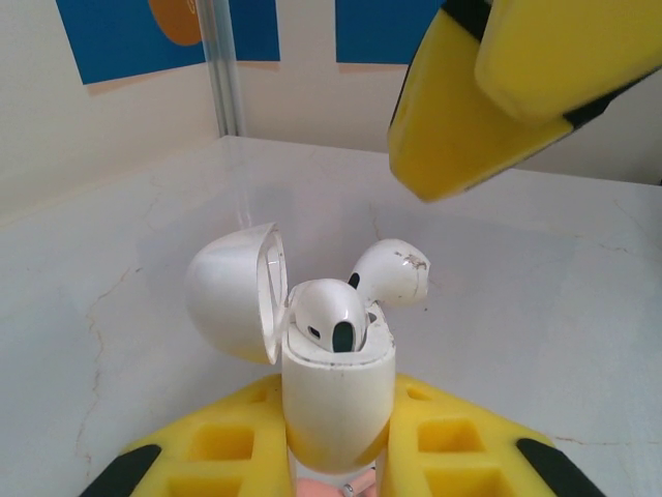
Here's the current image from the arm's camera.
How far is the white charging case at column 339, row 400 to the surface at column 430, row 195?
The surface at column 430, row 195 lies at a distance from the white charging case at column 339, row 400 of about 6.3 cm.
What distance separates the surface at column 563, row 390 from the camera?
The scene depth at the surface at column 563, row 390 is 24.7 cm.
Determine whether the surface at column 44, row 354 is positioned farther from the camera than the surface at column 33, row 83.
No
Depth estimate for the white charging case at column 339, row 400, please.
The white charging case at column 339, row 400 appears at a camera distance of 6.7 cm.
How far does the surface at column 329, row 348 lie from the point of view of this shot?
From the lens, the surface at column 329, row 348 is about 7.0 cm away.
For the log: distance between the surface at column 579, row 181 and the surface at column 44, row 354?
The straight-line distance between the surface at column 579, row 181 and the surface at column 44, row 354 is 60.5 cm.
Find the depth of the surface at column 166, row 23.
From the lens, the surface at column 166, row 23 is about 65.9 cm away.
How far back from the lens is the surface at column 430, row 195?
Seen from the camera, the surface at column 430, row 195 lies at a depth of 11.0 cm.
